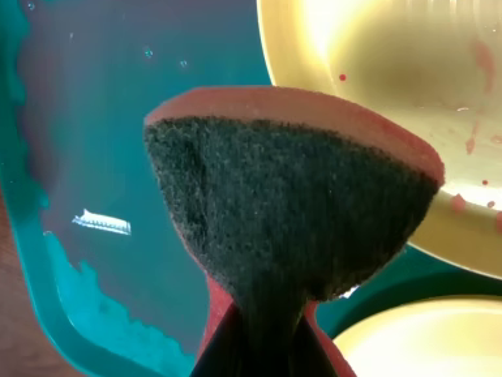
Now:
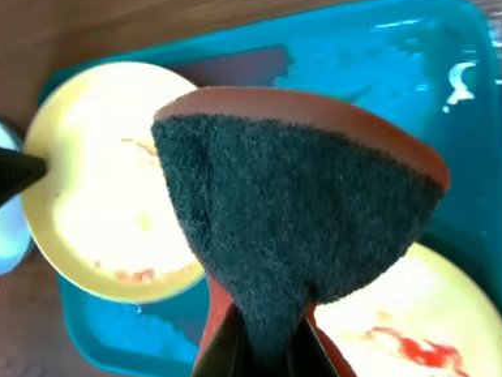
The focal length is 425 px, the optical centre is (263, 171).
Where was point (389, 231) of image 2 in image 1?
on the gripper
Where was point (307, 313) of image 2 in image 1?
on the gripper
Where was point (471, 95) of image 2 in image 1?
out of view
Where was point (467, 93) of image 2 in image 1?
out of view
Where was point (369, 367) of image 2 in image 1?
out of view
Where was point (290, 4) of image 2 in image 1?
out of view
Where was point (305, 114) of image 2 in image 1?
moved
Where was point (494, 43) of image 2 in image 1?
out of view
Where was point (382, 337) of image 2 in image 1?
out of view
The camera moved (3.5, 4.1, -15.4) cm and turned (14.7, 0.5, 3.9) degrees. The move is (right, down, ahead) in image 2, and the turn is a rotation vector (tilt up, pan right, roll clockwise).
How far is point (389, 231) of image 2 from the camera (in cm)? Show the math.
Match in image 1: it moves with the camera, so can't triangulate
Depth ≈ 7.8 cm
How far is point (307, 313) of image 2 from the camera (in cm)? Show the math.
Match in image 1: it moves with the camera, so can't triangulate
Depth ≈ 8.2 cm
